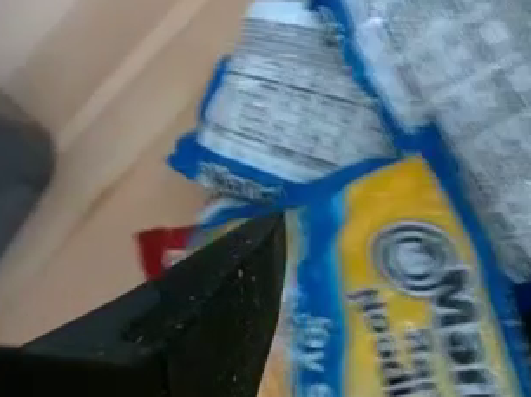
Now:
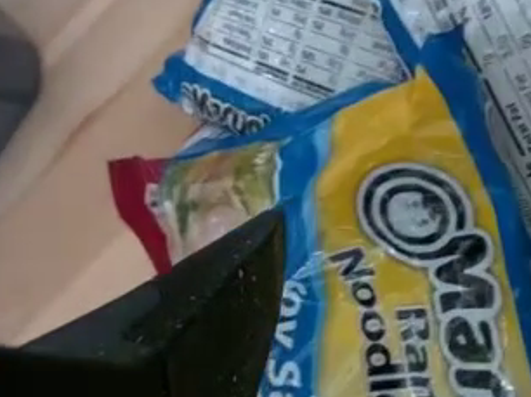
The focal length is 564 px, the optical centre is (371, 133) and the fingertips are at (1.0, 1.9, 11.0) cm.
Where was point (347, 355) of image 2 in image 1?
[368, 373]
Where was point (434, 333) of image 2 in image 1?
[436, 346]
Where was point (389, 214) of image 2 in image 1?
[395, 259]
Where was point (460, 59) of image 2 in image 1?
[441, 142]
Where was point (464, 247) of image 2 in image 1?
[455, 279]
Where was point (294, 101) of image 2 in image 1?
[302, 174]
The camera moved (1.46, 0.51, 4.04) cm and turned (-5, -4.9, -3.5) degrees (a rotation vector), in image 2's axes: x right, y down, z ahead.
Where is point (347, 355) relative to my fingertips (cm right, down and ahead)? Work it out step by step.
Match in image 1: (368, 373)
Lens distortion: small
Without the rotation = (368, 373) rotated by (5, 4.9, 3.5) degrees = (403, 318)
Disparity in x = 403 − 347 = 56 px
Pixels from centre = 403 − 371 = 32 px
Depth = (focal length × move right − pixels from centre × move ahead) ÷ disparity = (564 × 1.46 − 32 × 4.04) ÷ 56 = (823.44 − 129.28) ÷ 56 = 694.16 ÷ 56 = 12.4 cm
Right of the camera = (x − centre x) × depth ÷ focal length = (347 − 371) × 12.4 ÷ 564 = -0.5 cm
Down from the camera = (y − centre y) × depth ÷ focal length = (355 − 133) × 12.4 ÷ 564 = 4.9 cm
Offset = (right, down, depth) − fingertips = (-0.5, 4.9, 12.4) − (1.0, 1.9, 11.0) = (-1.5, 3.0, 1.4) cm
Between the fingers? no
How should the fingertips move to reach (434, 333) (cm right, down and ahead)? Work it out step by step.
Match in image 1: (436, 346)
Lens distortion: small
Without the rotation = (436, 346) rotated by (5, 4.9, 3.5) degrees = (471, 299)
Disparity in x = 471 − 434 = 37 px
Pixels from centre = 471 − 371 = 100 px
Depth = (focal length × move right − pixels from centre × move ahead) ÷ disparity = (564 × 1.46 − 100 × 4.04) ÷ 37 = (823.44 − 404) ÷ 37 = 419.44 ÷ 37 = 11.3 cm
Right of the camera = (x − centre x) × depth ÷ focal length = (434 − 371) × 11.3 ÷ 564 = 1.3 cm
Down from the camera = (y − centre y) × depth ÷ focal length = (333 − 133) × 11.3 ÷ 564 = 4.0 cm
Offset = (right, down, depth) − fingertips = (1.3, 4.0, 11.3) − (1.0, 1.9, 11.0) = (0.3, 2.1, 0.3) cm
Between the fingers? no
